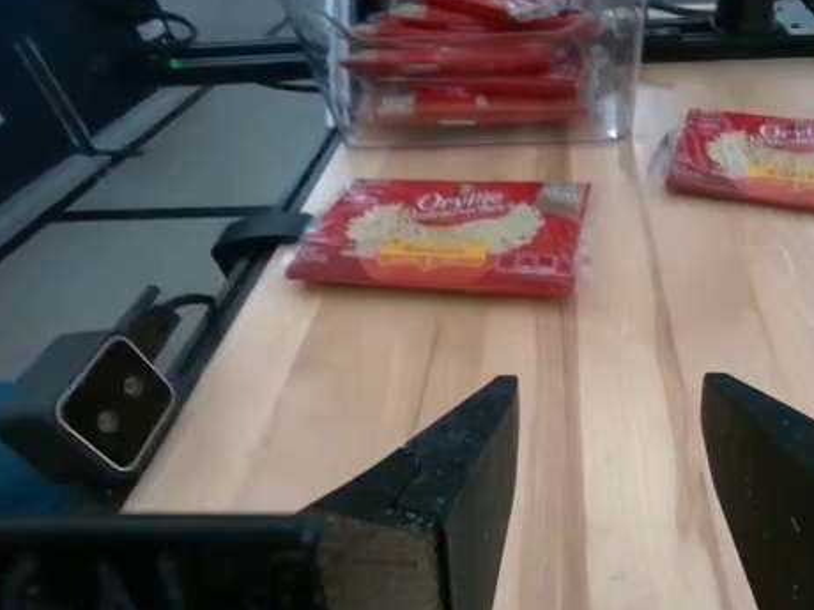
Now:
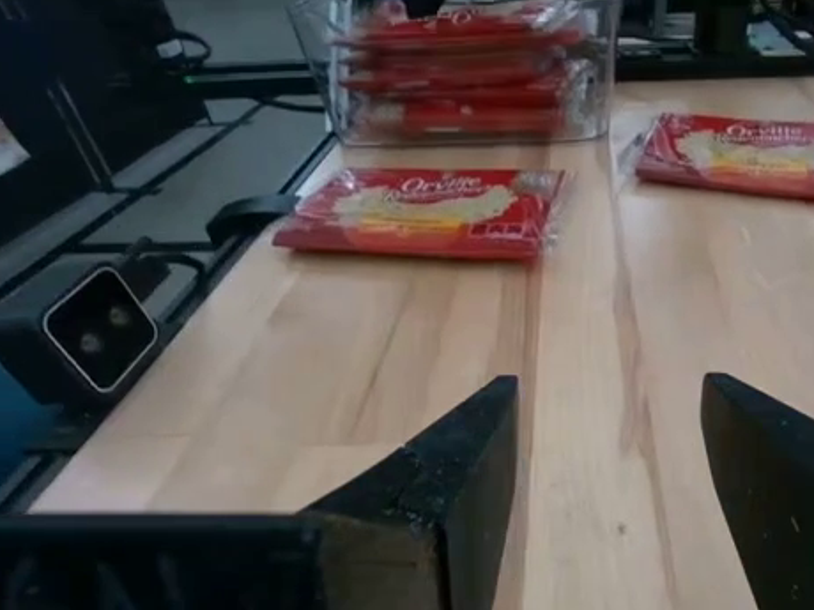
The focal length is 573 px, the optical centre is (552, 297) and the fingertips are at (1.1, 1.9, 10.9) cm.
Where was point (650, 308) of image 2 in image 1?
[693, 349]
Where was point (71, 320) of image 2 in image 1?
[85, 403]
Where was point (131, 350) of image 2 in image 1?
[149, 420]
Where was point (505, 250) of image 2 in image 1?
[536, 286]
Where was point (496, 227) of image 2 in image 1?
[525, 259]
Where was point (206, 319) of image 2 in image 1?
[223, 369]
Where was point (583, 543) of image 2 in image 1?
out of view
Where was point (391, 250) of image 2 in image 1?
[414, 285]
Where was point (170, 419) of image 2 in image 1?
[198, 496]
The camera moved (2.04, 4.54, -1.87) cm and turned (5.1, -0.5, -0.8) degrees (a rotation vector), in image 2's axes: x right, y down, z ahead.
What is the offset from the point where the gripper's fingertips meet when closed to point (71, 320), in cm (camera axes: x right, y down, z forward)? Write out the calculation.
In image 1: (85, 403)
Lens distortion: small
Without the rotation = (85, 403) rotated by (-5.1, 0.5, 0.8) degrees = (82, 449)
Disparity in y = 449 - 320 = 129 px
Pixels from centre = 449 - 297 = 152 px
Depth = (focal length * move down - pixels from centre * move ahead) / disparity = (573 * 4.54 - 152 * (-1.87)) / 129 = (2601.42 - (-284.24)) / 129 = 2885.66 / 129 = 22.4 cm
Right of the camera: about -19.1 cm
Down from the camera: about 0.9 cm
From the fingertips = (right, down, depth) - fingertips = (-19.1, 0.9, 22.4) - (1.1, 1.9, 10.9) = (-20.2, -1.0, 11.5) cm
Would closing now pinch that exact spot? no
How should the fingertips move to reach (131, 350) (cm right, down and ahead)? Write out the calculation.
In image 1: (149, 420)
Lens distortion: small
Without the rotation = (149, 420) rotated by (-5.1, 0.5, 0.8) degrees = (145, 468)
Disparity in y = 468 - 350 = 118 px
Pixels from centre = 468 - 297 = 171 px
Depth = (focal length * move down - pixels from centre * move ahead) / disparity = (573 * 4.54 - 171 * (-1.87)) / 118 = (2601.42 - (-319.77)) / 118 = 2921.19 / 118 = 24.8 cm
Right of the camera: about -18.5 cm
Down from the camera: about 2.3 cm
From the fingertips = (right, down, depth) - fingertips = (-18.5, 2.3, 24.8) - (1.1, 1.9, 10.9) = (-19.6, 0.4, 13.9) cm
Would closing now pinch that exact spot? no
